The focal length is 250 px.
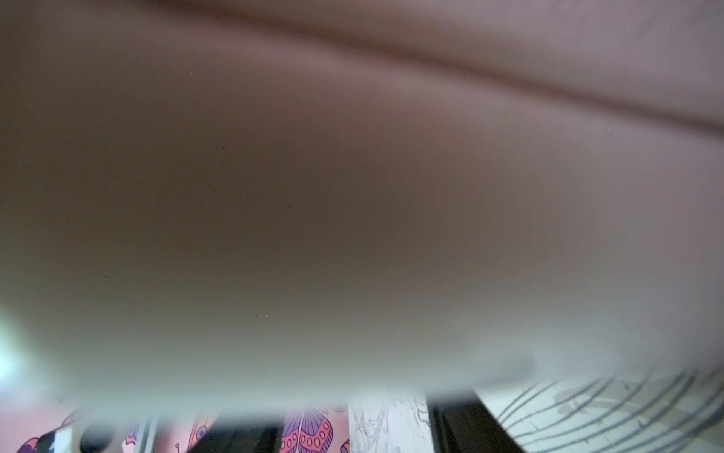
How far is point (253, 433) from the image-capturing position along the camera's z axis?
2.74 inches

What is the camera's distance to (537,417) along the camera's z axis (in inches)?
5.21

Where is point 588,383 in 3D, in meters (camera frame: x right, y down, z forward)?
(0.101, 0.066, 0.111)

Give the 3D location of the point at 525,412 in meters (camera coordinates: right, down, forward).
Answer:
(0.093, 0.097, 0.139)

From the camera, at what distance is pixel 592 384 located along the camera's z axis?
0.358ft

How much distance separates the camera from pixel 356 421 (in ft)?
1.54

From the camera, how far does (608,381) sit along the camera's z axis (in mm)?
105

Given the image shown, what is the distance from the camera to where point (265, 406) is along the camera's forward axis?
7.6 centimetres

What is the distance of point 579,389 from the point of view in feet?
0.37

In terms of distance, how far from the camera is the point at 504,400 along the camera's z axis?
15.4 centimetres

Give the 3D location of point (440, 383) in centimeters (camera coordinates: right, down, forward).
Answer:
(2.6, 4.6, 7.8)

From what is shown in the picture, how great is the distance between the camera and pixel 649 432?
3.61 inches
